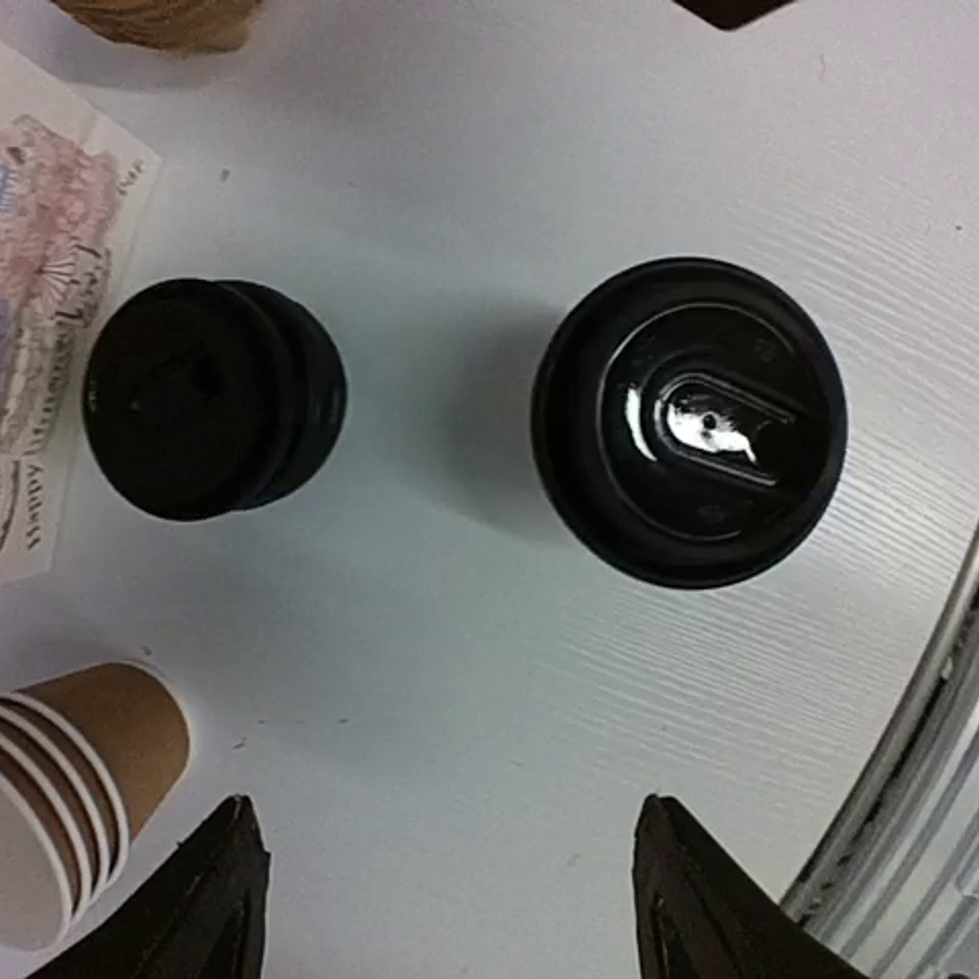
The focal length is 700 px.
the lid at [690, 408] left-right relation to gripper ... right
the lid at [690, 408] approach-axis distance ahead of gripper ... 0.09 meters
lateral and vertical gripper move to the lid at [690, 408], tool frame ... 0.06 meters to the right and 0.03 meters up
